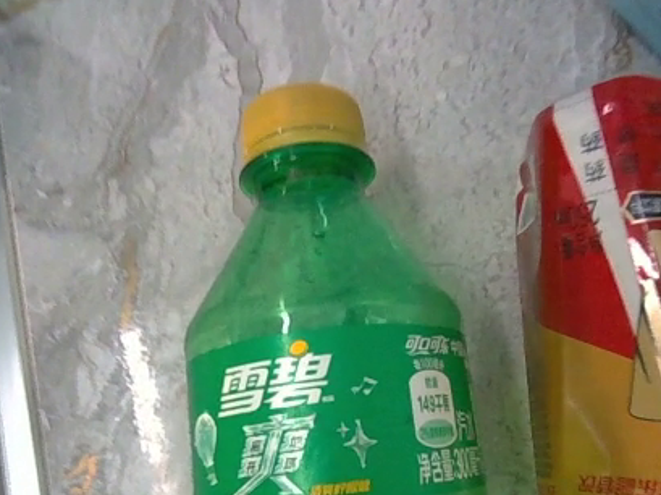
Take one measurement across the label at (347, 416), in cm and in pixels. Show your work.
Physical span ≈ 5.5 cm
Opposite edges: (193, 432), (471, 404)
Apparent span = √((471 - 193)² + (432 - 404)²) = 279 px
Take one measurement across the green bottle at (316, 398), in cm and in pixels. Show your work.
Physical span ≈ 5.5 cm
Opposite edges: (191, 410), (470, 385)
Apparent span = √((470 - 191)² + (410 - 385)²) = 280 px
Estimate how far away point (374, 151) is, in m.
0.18
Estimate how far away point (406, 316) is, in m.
0.12
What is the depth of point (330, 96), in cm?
14.3
